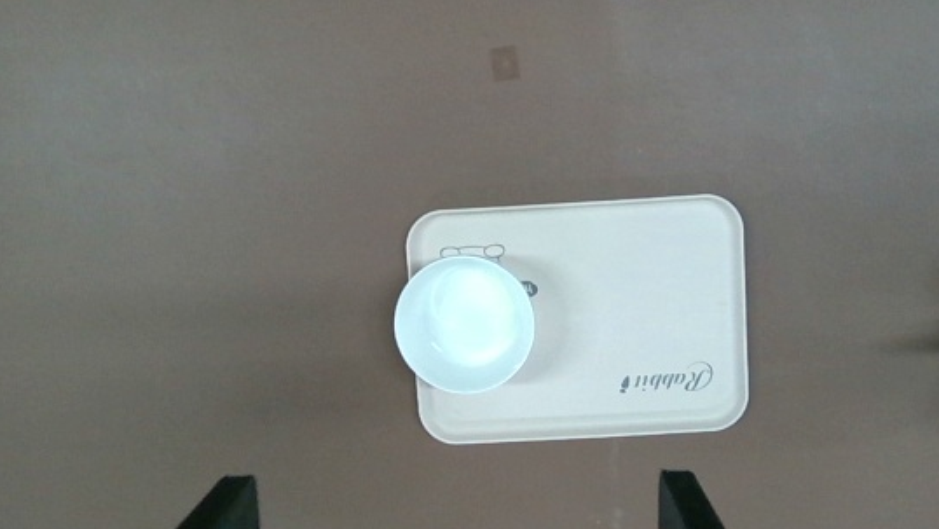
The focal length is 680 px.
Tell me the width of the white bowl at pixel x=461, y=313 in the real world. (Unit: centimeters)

11.8 cm

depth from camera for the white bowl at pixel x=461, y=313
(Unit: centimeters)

61.6 cm

